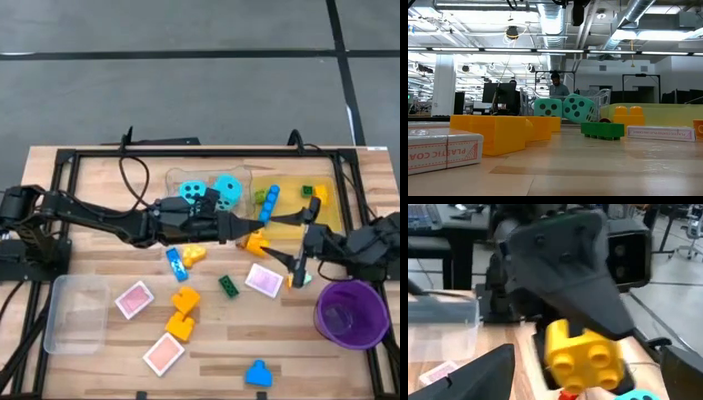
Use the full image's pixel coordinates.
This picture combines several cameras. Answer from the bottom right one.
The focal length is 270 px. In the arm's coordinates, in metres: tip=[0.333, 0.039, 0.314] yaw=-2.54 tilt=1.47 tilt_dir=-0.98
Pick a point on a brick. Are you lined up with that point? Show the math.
Brick: pixel (580, 354)
Where the gripper would land if it went straight down: (580, 391)
Gap right in the image ≈ -0.002 m
Gap up in the image ≈ 0.009 m
Image right, in the arm's axes = (cos(yaw), sin(yaw)) = (cos(-2.54), sin(-2.54)) = (-0.824, -0.566)
Image up, in the arm's axes = (-sin(yaw), cos(yaw)) = (0.566, -0.824)
Move = gap right × image right + gap up × image up = -0.002 × (-0.824, -0.566) + 0.009 × (0.566, -0.824) = (0.007, -0.006) m
Goal = tip + move = (0.333, 0.039) + (0.007, -0.006) = (0.340, 0.033) m
Length of the move = √(0.007² + (-0.006)²) = 0.009 m
Lined up (within 0.02 m)? 0.009 < 0.02, so yes
